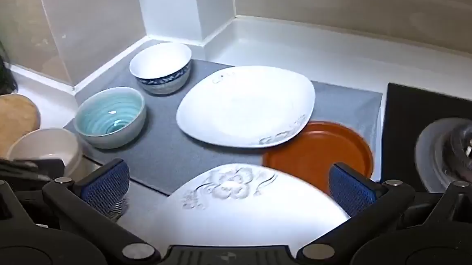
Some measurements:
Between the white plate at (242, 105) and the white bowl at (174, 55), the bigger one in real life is the white plate.
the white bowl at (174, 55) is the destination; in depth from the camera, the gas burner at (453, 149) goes farther
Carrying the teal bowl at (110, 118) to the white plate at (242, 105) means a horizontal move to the right in the frame.
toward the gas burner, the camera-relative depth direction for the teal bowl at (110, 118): closer
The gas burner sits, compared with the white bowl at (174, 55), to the right in the photo.
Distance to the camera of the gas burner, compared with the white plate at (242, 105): closer.
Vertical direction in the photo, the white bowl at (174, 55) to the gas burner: down.
